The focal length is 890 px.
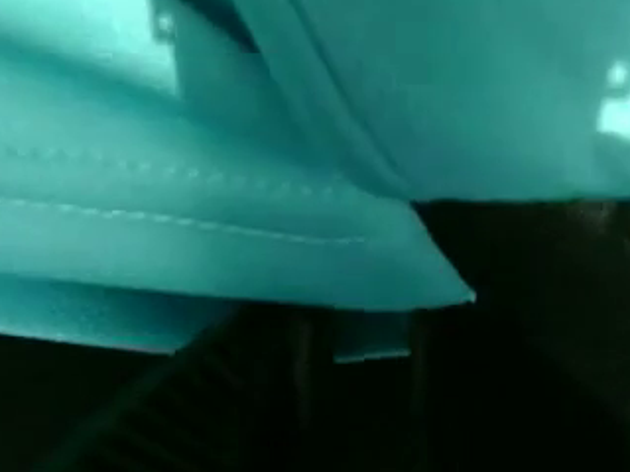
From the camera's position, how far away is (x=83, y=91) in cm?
11.6

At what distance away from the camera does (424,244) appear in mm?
122

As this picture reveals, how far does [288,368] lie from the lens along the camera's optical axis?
0.123m

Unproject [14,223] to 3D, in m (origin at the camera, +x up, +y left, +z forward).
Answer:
(0.002, 0.042, 0.129)

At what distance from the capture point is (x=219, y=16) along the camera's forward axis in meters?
0.106

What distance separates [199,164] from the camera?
120 millimetres

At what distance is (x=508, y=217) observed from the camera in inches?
4.93

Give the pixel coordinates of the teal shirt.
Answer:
[327, 2]

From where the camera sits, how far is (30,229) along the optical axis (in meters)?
0.129

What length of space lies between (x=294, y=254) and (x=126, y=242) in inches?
0.93

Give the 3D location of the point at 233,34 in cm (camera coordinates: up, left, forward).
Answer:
(2.5, 1.0, 10.8)

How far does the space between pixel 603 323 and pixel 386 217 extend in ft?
0.146

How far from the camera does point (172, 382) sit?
0.362 ft
